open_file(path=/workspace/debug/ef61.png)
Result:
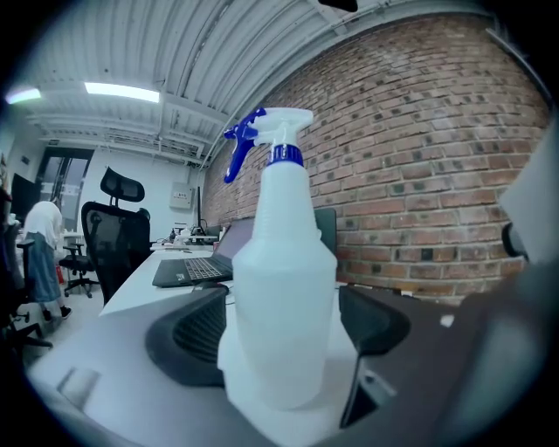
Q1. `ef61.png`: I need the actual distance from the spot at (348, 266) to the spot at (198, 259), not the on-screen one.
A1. 0.665 m

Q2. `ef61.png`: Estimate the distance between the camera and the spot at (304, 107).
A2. 0.713 m

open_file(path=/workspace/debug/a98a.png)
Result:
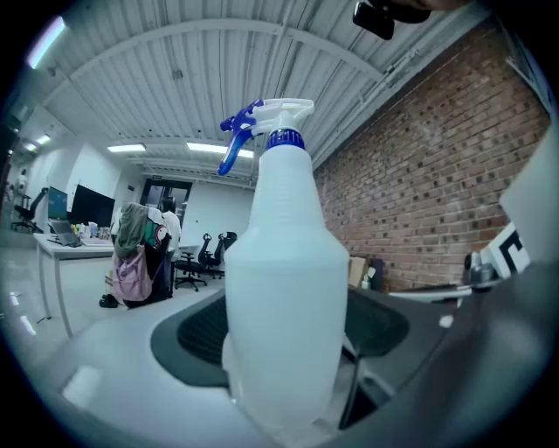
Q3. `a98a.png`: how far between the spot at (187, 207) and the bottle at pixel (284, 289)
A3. 3.944 m

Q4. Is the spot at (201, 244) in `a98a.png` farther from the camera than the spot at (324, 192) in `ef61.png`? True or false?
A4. True

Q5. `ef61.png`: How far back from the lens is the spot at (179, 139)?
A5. 1.751 m

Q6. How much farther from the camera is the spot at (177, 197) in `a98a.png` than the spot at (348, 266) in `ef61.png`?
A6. 2.537 m

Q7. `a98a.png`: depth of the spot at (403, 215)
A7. 0.750 m

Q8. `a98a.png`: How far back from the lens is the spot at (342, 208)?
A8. 1.431 m

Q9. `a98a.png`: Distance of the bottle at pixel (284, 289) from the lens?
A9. 0.053 m

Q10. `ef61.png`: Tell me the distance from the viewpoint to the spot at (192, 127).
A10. 1.763 m

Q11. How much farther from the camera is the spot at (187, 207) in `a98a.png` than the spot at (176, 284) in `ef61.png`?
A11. 2.799 m

